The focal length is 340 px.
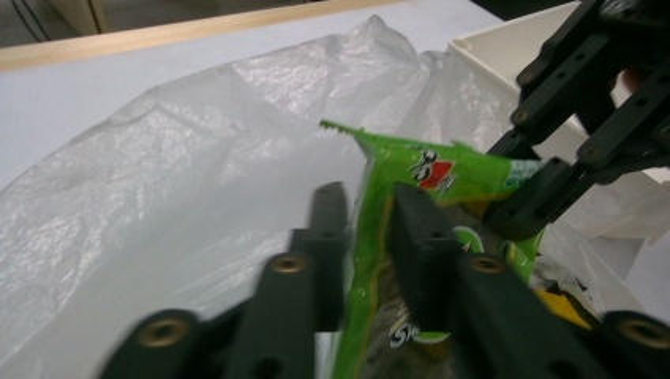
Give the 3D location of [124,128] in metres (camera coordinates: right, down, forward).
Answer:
(-0.155, -0.045, 0.249)

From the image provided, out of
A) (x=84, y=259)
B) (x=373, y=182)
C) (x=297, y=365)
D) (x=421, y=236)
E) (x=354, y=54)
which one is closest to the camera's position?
(x=297, y=365)

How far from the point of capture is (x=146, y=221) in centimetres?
20.4

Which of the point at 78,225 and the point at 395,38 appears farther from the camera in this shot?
the point at 395,38

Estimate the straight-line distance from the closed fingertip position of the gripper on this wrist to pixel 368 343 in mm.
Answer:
42

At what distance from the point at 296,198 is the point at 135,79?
17.7 centimetres

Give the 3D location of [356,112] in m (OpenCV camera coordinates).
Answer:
(0.019, -0.071, 0.317)

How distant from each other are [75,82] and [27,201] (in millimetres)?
120

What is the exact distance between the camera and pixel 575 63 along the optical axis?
0.499ft

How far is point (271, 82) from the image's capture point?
32.2 cm

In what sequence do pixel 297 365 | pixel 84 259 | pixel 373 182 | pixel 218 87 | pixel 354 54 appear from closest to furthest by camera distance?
pixel 297 365 < pixel 373 182 < pixel 84 259 < pixel 218 87 < pixel 354 54

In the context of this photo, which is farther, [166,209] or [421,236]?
[166,209]

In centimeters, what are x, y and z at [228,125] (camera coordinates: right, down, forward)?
(-8.5, -5.1, 27.3)

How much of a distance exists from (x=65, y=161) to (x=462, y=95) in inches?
11.46

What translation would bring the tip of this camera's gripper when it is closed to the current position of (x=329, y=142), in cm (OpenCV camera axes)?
(-1.4, -4.7, 17.3)

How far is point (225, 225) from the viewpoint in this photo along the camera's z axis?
215mm

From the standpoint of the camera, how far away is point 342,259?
7.5 centimetres

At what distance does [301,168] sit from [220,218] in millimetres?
73

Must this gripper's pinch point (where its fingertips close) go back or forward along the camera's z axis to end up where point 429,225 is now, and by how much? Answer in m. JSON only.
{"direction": "back", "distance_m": 0.034}

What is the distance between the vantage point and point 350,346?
108 mm

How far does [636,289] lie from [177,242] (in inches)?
12.92

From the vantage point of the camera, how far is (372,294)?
0.11 metres

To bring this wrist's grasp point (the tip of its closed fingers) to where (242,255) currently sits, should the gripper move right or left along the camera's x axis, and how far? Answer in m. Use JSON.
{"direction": "left", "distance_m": 0.065}

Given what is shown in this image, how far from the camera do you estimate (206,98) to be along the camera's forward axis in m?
0.29

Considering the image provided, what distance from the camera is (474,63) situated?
0.27m

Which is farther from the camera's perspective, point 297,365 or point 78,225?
point 78,225

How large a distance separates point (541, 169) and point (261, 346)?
0.13m
